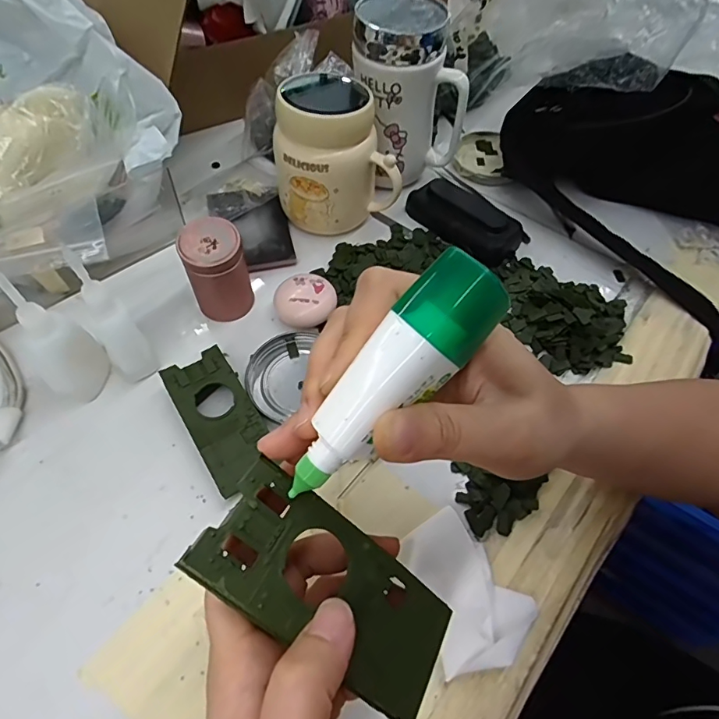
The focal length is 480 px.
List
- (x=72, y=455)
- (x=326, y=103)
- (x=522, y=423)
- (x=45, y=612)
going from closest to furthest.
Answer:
(x=522, y=423)
(x=45, y=612)
(x=72, y=455)
(x=326, y=103)

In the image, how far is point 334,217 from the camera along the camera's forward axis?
0.42 metres

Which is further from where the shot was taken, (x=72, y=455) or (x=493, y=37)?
(x=493, y=37)

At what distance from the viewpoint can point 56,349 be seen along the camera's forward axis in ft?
1.01

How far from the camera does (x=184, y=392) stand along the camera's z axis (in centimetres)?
33.1

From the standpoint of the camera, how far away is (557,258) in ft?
1.45

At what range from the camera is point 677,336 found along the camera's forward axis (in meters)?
0.39

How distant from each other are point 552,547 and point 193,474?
23.8 cm

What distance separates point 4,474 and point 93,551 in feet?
0.28

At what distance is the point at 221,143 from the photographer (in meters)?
0.51

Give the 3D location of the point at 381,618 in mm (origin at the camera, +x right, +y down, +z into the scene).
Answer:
(8, 98, 178)

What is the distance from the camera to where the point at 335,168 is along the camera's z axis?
0.39 metres

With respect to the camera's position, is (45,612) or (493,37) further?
(493,37)

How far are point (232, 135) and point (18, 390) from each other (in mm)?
325

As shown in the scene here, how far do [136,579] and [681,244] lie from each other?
1.710ft

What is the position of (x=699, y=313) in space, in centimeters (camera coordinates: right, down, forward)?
(28.5, -3.8, 40.4)

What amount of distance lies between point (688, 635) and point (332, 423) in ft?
3.36

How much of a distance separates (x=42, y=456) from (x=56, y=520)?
4.9cm

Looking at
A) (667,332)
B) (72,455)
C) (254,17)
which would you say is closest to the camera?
(72,455)

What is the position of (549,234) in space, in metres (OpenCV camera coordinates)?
(0.180, -0.118, 0.461)

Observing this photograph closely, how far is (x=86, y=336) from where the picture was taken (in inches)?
12.92

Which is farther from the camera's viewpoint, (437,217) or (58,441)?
(437,217)

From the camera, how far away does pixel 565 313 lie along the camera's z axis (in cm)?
38.1
